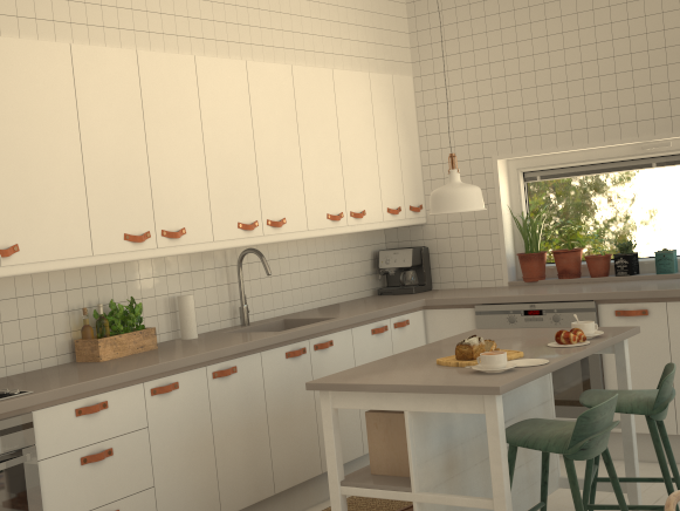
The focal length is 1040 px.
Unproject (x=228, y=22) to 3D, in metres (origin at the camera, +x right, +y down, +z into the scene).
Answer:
(-0.57, -1.19, 5.29)

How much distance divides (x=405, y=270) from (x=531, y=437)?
3111mm

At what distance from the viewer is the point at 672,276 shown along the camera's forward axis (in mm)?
6027

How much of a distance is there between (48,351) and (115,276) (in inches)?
21.4

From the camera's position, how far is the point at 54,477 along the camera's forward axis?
388cm

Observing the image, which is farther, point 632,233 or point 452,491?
point 632,233

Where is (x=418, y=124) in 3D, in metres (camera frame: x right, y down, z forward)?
(0.51, -0.85, 6.84)

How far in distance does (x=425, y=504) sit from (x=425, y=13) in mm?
3838

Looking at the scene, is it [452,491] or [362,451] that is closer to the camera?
[452,491]

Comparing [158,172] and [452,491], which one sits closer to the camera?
[452,491]

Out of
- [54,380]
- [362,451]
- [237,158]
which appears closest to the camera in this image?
[54,380]

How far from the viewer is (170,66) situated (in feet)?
16.0

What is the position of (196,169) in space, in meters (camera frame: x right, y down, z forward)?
(-0.70, -0.42, 5.00)

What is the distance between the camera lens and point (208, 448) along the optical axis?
4.62m

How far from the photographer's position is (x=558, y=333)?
14.0 ft

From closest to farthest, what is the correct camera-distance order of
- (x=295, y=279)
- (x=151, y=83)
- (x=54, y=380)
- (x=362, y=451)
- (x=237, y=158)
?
1. (x=54, y=380)
2. (x=151, y=83)
3. (x=237, y=158)
4. (x=362, y=451)
5. (x=295, y=279)

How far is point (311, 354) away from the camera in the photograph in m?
5.32

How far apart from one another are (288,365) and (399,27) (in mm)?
2633

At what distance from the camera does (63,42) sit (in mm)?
4344

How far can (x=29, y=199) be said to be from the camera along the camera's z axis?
414cm

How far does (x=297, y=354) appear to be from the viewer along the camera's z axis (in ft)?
17.0

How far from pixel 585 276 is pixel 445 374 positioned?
9.44ft

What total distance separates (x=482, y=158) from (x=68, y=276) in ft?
9.67
